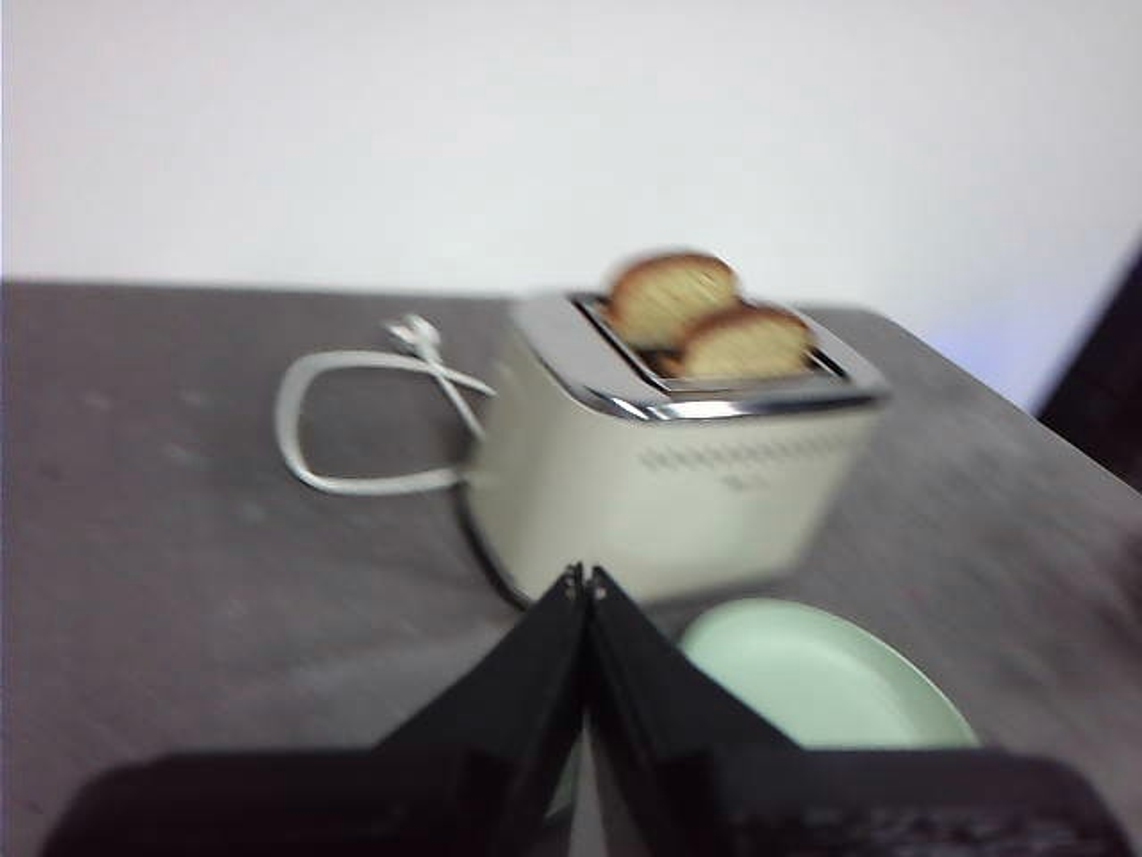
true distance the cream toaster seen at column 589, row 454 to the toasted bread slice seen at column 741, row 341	110 mm
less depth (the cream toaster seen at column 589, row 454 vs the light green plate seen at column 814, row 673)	The cream toaster
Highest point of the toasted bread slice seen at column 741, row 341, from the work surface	224 mm
